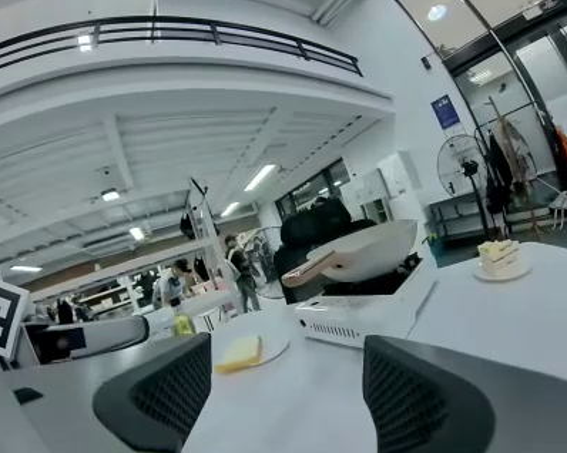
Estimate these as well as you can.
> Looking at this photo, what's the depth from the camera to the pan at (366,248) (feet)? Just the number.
1.3
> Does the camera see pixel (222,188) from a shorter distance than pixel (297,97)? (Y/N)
N
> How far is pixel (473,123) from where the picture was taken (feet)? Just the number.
7.3
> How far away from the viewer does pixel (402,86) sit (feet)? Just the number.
9.5
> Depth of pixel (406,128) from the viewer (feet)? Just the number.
10.0
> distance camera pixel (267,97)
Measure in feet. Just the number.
6.6
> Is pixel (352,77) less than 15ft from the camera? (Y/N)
Y
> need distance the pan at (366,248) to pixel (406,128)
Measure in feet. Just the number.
11.8
